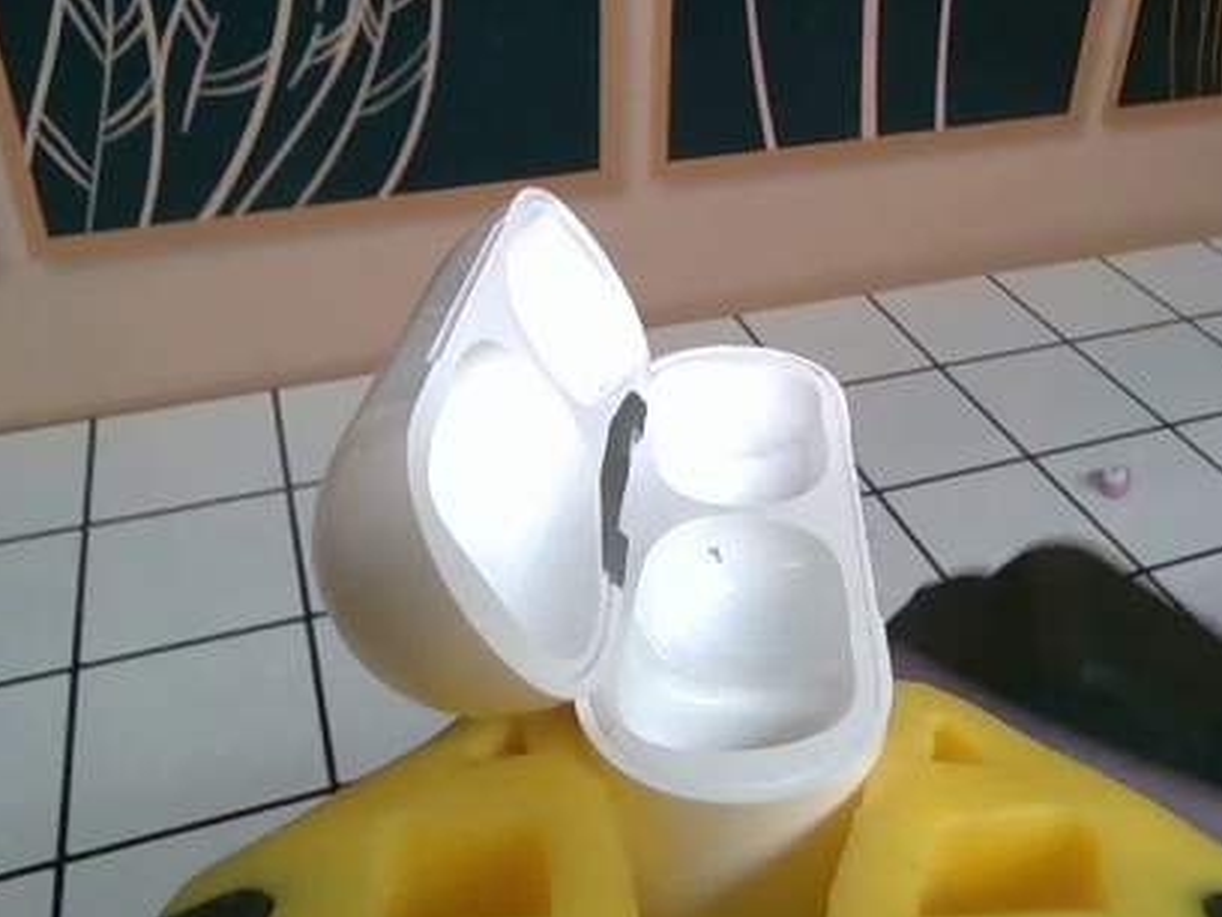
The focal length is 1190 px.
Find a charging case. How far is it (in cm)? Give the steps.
Location: (564, 516)
Edges: (406, 337), (865, 776)
Size in the image = sqrt((865 - 406)^2 + (776 - 337)^2) = 635 px
Actual size ≈ 4.3 cm
Distance = focal length * actual size / size in the image = 1190 * 4.3 / 635 = 8.1 cm
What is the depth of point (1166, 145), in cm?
89.5
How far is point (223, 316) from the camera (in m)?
0.68
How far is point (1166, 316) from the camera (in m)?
0.83
